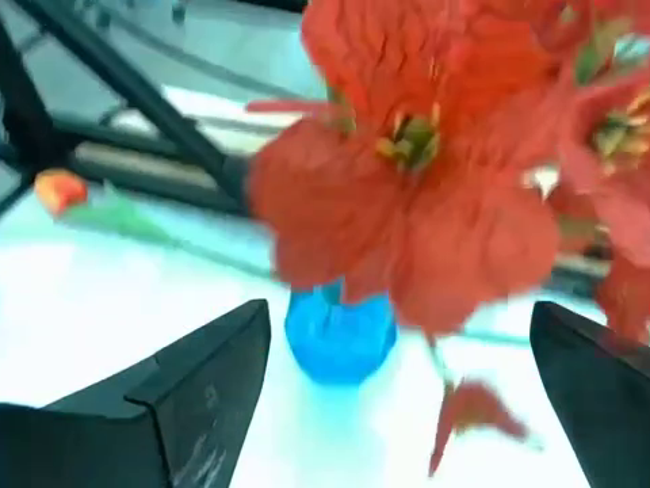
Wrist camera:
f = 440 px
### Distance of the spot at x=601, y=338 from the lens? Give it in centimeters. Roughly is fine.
8 centimeters from the camera.

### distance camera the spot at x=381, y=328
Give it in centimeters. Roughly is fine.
Its depth is about 26 centimeters.

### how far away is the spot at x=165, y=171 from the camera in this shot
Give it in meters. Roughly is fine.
About 0.46 meters from the camera.

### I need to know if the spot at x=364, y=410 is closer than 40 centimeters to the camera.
Yes.

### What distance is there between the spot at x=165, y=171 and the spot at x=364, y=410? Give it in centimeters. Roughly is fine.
Roughly 30 centimeters in a straight line.

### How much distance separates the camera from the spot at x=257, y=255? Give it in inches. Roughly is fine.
Depth: 16 inches.

